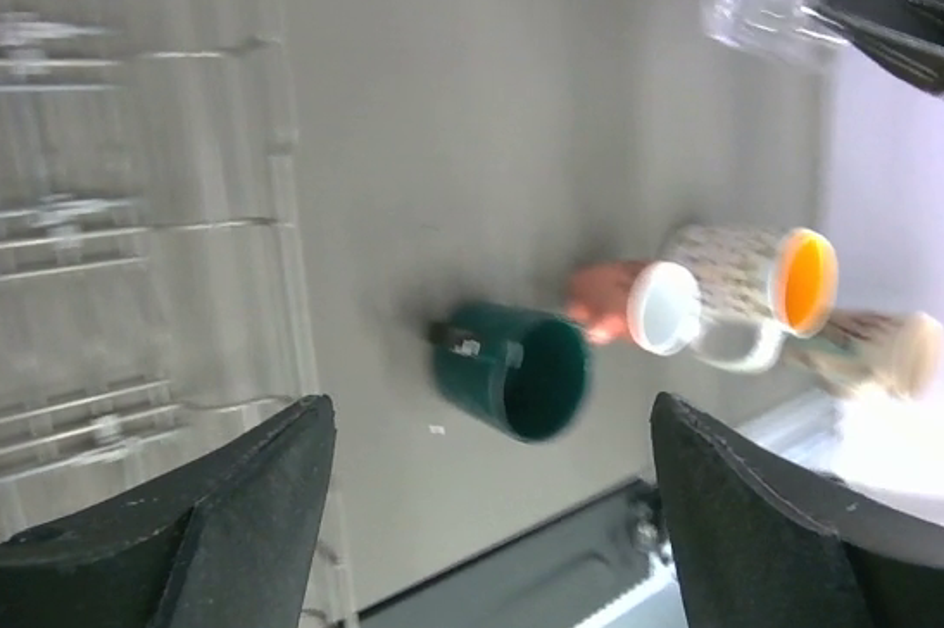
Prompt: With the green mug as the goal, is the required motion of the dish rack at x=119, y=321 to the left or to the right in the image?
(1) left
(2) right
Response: (2) right

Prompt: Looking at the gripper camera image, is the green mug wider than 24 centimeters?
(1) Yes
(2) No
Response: (2) No

